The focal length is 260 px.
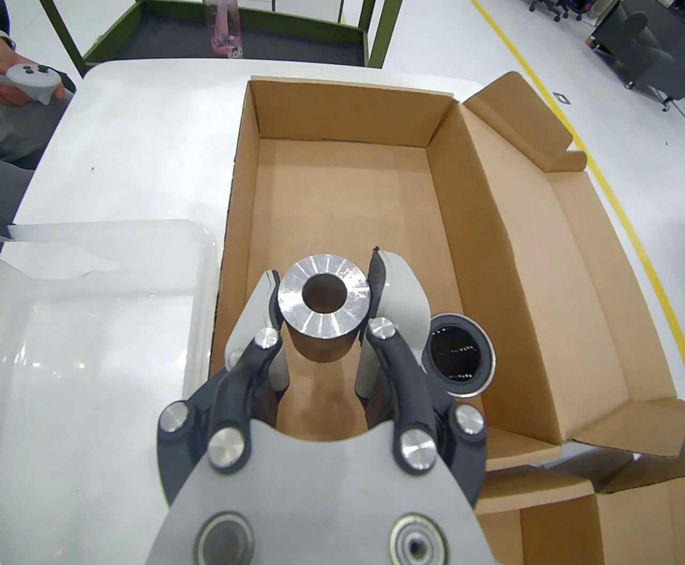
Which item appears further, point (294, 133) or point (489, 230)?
point (294, 133)

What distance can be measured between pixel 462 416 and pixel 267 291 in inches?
3.26

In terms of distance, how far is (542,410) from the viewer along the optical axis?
0.16m

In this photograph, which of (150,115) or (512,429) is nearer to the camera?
(512,429)

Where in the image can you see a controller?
[27, 82]

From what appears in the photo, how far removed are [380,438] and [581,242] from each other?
1.328ft

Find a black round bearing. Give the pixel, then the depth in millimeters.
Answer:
(461, 358), 168 millimeters

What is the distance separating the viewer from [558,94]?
1.61 m

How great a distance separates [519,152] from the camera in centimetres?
30.7

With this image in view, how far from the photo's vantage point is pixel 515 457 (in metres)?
0.14

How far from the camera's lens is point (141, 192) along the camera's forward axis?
0.843ft

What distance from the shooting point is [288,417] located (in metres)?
0.19

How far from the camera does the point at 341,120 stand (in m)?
0.28

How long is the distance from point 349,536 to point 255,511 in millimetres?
18

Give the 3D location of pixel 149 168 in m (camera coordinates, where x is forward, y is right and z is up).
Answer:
(0.268, -0.201, 0.112)

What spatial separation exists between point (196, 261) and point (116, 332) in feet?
0.35

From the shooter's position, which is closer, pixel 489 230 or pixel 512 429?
pixel 512 429

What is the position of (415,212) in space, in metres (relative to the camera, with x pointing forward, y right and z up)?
(0.276, 0.087, 0.065)

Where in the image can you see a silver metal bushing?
[324,307]

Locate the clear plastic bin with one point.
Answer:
(80, 300)

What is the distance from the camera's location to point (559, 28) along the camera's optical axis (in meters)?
2.17
